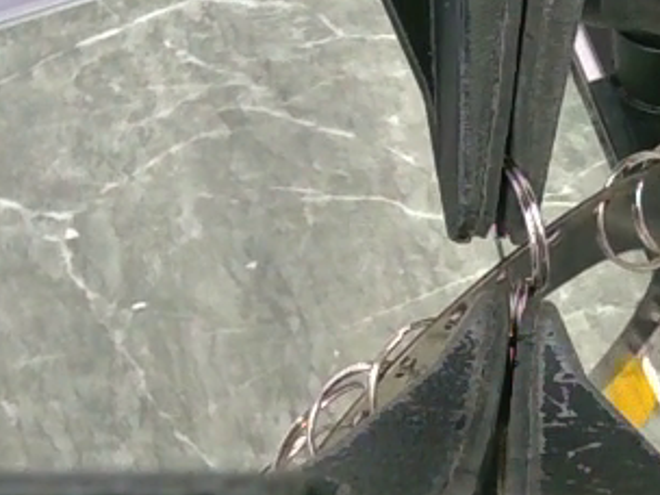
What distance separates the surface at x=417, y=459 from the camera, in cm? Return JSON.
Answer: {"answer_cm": 8.5}
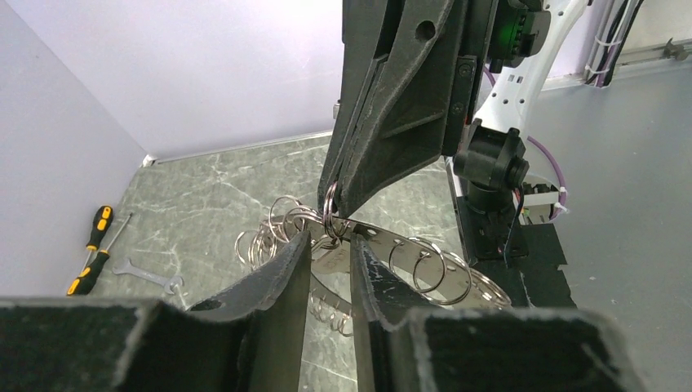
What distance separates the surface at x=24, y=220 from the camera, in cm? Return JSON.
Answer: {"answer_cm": 59.7}
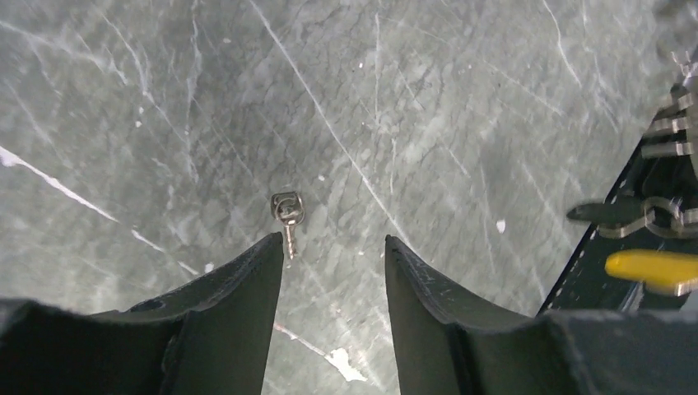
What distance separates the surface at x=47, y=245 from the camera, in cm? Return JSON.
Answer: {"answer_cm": 25.6}
